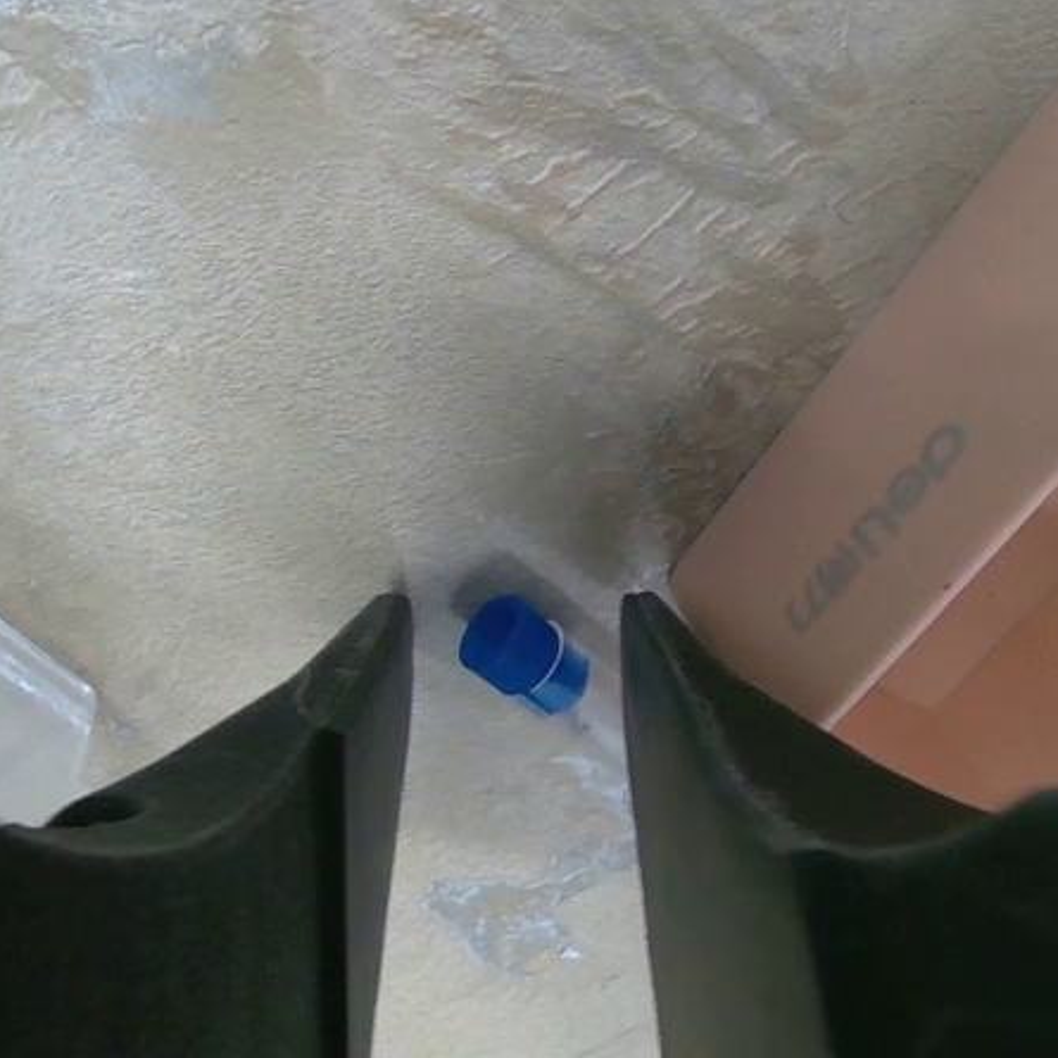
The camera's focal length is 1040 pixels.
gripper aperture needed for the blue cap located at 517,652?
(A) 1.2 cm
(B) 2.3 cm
A
